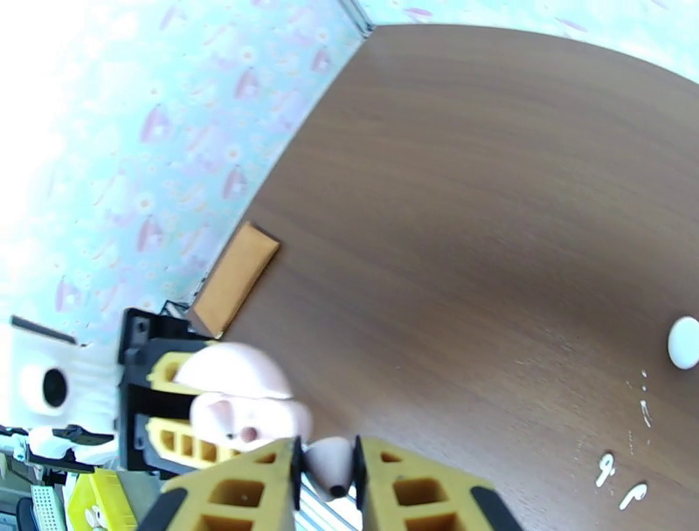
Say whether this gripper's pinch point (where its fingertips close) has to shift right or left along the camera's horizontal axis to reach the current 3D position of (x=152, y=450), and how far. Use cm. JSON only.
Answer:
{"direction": "left", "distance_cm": 9.3}

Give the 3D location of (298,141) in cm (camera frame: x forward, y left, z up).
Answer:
(62.1, 6.4, 22.4)

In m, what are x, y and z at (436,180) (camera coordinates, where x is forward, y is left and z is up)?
(0.445, -0.129, 0.111)

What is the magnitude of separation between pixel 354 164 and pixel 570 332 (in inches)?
14.74

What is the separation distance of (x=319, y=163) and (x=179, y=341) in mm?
455

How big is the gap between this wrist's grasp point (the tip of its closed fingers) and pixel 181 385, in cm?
9.7

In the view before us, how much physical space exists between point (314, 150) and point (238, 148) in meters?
0.16

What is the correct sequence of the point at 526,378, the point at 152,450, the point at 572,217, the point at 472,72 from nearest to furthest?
the point at 152,450 → the point at 526,378 → the point at 572,217 → the point at 472,72

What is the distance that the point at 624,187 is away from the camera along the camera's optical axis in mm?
304

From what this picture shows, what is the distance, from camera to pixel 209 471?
0.224 ft

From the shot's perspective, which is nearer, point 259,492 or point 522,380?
point 259,492

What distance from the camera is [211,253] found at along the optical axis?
681mm

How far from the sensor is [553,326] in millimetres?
309

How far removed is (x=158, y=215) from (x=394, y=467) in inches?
24.12

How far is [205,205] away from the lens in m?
0.64

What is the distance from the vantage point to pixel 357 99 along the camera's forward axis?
1.928 ft

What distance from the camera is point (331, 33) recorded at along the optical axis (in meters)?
0.68

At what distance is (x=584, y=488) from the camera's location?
0.743 feet

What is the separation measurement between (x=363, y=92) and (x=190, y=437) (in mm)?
595

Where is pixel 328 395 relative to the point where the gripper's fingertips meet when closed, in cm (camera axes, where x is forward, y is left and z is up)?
(31.8, 0.9, -9.7)

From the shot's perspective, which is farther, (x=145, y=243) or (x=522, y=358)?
(x=145, y=243)

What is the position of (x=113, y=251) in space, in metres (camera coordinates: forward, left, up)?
(0.535, 0.373, 0.027)

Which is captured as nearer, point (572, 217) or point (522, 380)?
point (522, 380)

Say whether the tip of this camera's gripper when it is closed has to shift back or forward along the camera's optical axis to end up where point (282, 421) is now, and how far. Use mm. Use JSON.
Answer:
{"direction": "forward", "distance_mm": 33}

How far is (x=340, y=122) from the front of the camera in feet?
1.91

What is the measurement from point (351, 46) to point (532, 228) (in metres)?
0.62

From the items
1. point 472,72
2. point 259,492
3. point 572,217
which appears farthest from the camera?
point 472,72
